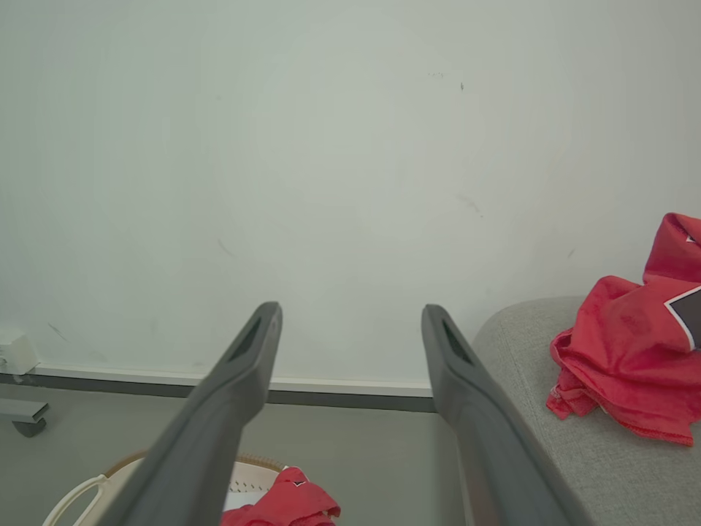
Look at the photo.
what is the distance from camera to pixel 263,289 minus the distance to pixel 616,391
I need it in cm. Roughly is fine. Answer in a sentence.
The offset in depth of pixel 263,289 relative to pixel 616,391 is 42 cm.
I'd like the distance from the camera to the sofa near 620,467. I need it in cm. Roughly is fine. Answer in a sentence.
Along the camera's viewing axis, the sofa near 620,467 is 23 cm out.
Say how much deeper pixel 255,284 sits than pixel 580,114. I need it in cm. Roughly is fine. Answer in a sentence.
Depth-wise, pixel 255,284 exceeds pixel 580,114 by 18 cm.
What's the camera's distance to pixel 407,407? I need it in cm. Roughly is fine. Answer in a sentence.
Pixel 407,407 appears at a camera distance of 72 cm.
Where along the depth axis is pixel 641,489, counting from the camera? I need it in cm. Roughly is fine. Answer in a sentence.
In this image, the depth of pixel 641,489 is roughly 21 cm.
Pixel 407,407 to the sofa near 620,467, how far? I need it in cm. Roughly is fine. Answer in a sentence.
The straight-line distance between pixel 407,407 and the sofa near 620,467 is 52 cm.
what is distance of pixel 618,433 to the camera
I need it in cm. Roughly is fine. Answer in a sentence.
Pixel 618,433 lies at roughly 25 cm from the camera.
